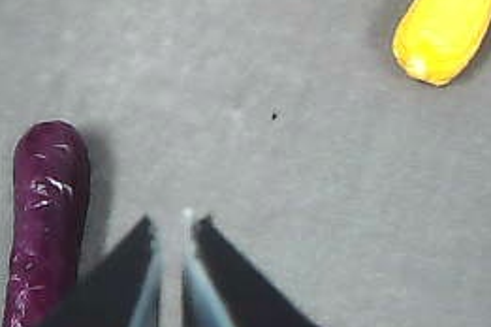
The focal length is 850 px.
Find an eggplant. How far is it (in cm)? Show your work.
Pixel: (49, 151)
Edge pixels: (14, 232), (81, 237)
Size in pixels = √((81 − 14)² + (237 − 232)²) = 67 px
True size ≈ 3.6 cm
Depth = focal length × true size ÷ size in pixels = 850 × 3.6 ÷ 67 = 45.7 cm
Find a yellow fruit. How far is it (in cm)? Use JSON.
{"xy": [443, 27], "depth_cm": 47.5}
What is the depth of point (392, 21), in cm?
53.2
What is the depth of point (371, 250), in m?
0.445
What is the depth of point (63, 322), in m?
0.093
